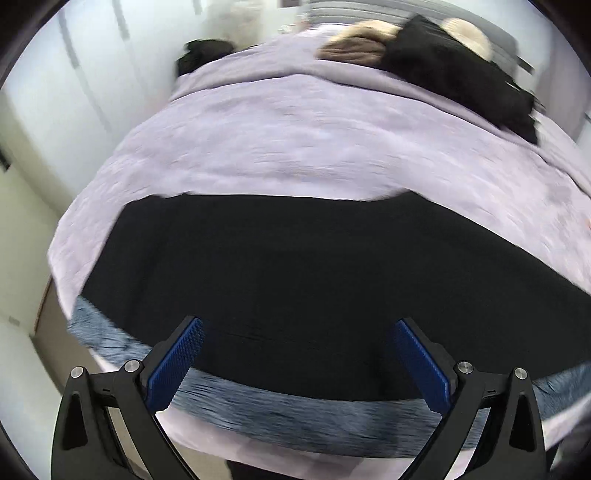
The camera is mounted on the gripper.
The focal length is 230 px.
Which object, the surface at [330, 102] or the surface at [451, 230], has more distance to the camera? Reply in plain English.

Between the surface at [330, 102] and the surface at [451, 230], the one lying at greater depth is the surface at [330, 102].

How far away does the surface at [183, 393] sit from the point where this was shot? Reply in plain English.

The surface at [183, 393] appears at a camera distance of 12 centimeters.

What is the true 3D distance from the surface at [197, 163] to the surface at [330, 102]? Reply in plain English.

Measured point to point, the surface at [197, 163] and the surface at [330, 102] are 22 centimeters apart.

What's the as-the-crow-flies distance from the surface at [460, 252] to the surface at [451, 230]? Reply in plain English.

The estimated distance from the surface at [451, 230] to the surface at [460, 252] is 2 centimeters.

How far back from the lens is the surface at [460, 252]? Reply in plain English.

The distance between the lens and the surface at [460, 252] is 16 centimeters.

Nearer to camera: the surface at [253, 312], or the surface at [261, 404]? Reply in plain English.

Depth-wise, of the surface at [253, 312] and the surface at [261, 404], the nearer is the surface at [261, 404].

